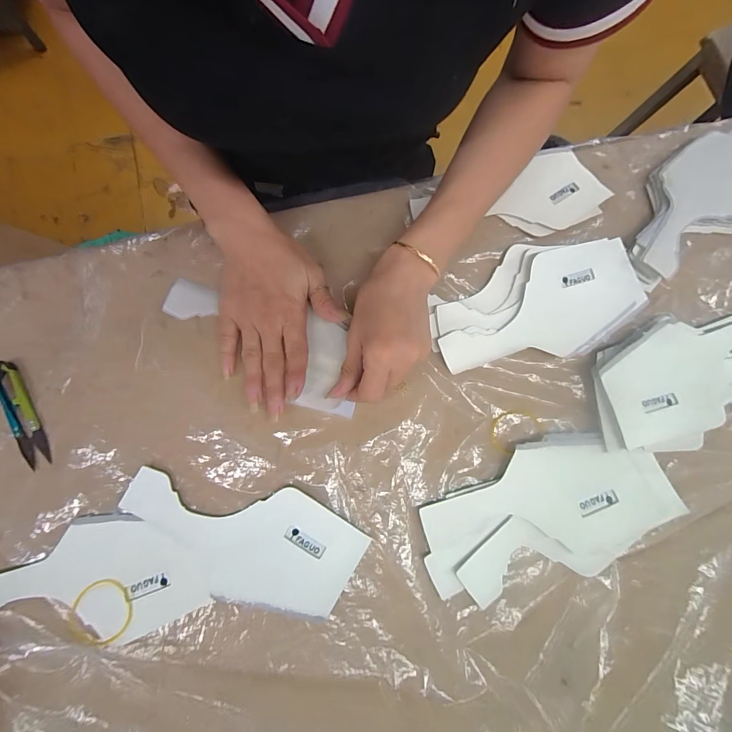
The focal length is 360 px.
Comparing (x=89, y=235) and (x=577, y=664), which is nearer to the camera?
(x=577, y=664)

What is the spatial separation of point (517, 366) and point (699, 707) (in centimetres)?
28.6

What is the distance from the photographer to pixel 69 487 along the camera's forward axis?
0.960 ft

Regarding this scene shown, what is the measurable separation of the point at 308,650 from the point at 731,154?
24.21 inches

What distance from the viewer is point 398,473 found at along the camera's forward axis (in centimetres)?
30.4

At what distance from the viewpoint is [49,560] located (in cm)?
27.9

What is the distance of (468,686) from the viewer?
0.885ft

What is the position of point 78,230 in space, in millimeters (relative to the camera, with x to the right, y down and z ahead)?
(-894, -420, 1106)

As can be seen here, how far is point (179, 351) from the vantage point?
31.9 cm

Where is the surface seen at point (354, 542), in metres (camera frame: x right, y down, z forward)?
(-0.009, 0.144, 0.290)

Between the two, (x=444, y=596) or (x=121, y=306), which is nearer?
(x=444, y=596)

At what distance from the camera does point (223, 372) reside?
1.025 ft

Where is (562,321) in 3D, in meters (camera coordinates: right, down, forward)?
(0.183, -0.041, 0.331)

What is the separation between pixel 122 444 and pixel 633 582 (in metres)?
0.439

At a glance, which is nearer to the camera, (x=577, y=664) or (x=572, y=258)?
(x=577, y=664)

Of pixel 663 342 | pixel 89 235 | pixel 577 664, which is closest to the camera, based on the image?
pixel 577 664

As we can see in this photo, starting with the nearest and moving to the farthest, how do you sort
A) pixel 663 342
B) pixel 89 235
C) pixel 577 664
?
pixel 577 664 → pixel 663 342 → pixel 89 235

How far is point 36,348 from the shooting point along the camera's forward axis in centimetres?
31.5

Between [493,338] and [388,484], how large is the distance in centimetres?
16.3

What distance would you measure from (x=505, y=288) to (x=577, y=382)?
0.110m

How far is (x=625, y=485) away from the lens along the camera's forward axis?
0.300 meters

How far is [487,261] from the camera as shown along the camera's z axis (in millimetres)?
355

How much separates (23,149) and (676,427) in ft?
5.923
